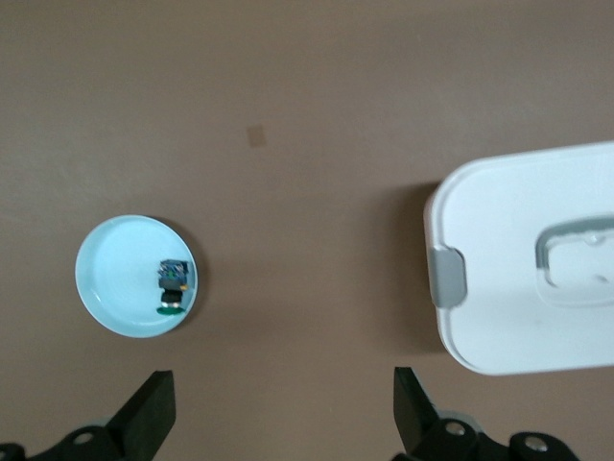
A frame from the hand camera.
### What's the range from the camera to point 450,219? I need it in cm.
Maybe 38.6 cm.

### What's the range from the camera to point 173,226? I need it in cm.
Maybe 55.5 cm.

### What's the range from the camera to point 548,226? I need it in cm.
Maybe 38.5 cm.

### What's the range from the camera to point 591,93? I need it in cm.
Maybe 50.9 cm.

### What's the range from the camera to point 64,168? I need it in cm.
Maybe 55.1 cm.

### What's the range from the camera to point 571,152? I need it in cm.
Maybe 37.5 cm.

